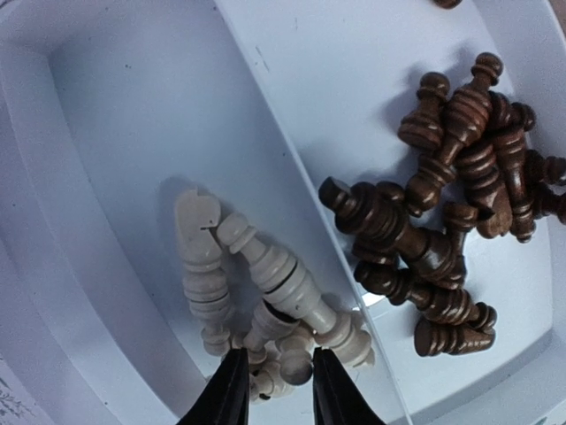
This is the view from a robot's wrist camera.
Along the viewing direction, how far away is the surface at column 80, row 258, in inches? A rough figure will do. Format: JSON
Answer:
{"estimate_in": 4}
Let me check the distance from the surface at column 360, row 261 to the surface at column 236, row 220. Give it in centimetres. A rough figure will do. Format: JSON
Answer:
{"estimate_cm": 5}
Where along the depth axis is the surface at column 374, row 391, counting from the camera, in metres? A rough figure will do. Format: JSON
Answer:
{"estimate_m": 0.12}
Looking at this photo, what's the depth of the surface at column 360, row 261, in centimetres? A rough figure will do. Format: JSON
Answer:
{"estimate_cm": 10}
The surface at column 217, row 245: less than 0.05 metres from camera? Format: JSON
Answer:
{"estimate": false}
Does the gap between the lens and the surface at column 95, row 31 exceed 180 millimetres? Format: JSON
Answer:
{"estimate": false}
